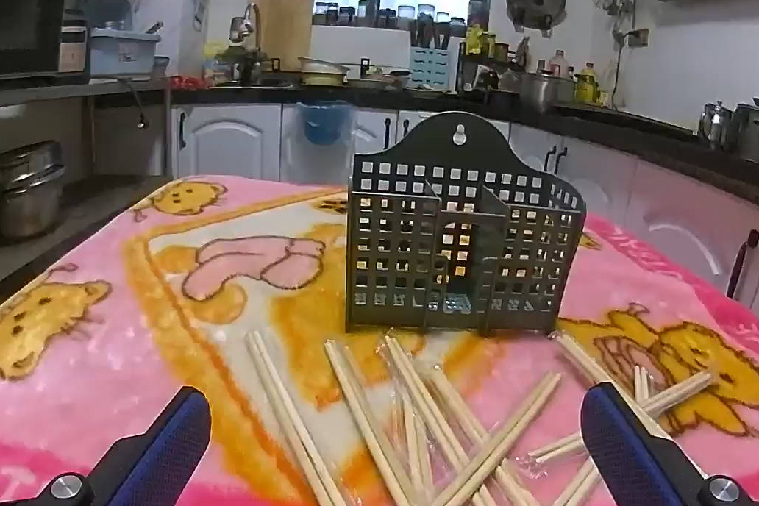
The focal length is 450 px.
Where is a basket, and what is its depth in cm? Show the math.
Location: (460, 236)
Opposite edges: (462, 329), (469, 113)
Apparent size = √((469 - 462)² + (329 - 113)²) = 216 px
Actual size ≈ 17.8 cm
Depth = focal length × actual size / apparent size = 450 × 17.8 / 216 = 37.1 cm
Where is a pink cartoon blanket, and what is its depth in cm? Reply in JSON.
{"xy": [141, 329], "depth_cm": 31.0}
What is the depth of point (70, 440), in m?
0.193
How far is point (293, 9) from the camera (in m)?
1.820
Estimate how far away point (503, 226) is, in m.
0.319
